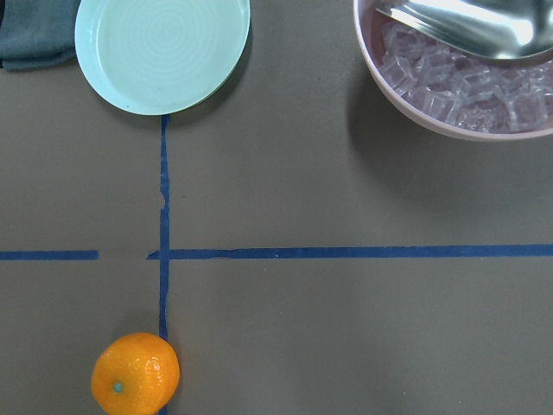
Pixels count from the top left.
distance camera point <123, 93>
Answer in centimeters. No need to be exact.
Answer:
41 cm
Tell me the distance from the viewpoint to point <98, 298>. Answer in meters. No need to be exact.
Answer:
0.41 m
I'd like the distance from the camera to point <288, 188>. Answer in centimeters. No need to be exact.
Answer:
38 cm
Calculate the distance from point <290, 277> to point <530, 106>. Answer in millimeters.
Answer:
239 mm
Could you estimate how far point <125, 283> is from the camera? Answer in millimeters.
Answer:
405 mm
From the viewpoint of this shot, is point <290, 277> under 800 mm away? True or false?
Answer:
true
